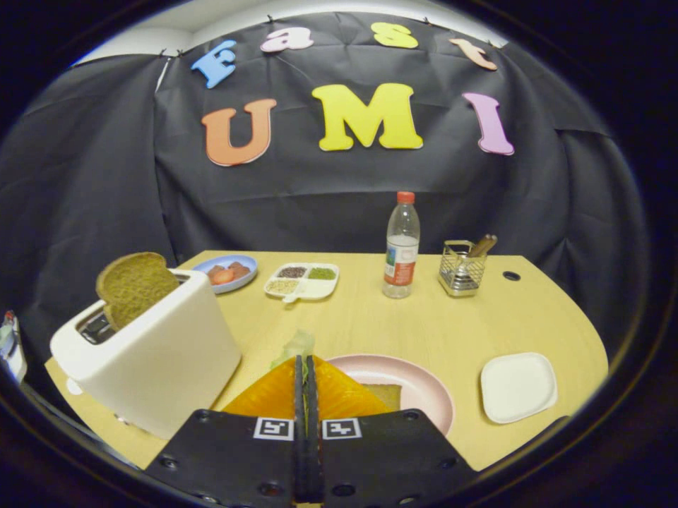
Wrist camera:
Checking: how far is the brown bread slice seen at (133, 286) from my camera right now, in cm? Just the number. 15.7
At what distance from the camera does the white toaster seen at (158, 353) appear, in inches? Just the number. 5.3
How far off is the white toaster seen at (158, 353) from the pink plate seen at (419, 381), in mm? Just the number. 292
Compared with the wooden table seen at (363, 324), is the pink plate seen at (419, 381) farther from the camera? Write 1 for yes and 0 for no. 0
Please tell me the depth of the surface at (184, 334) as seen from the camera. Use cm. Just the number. 17.5
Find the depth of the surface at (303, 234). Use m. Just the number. 0.824
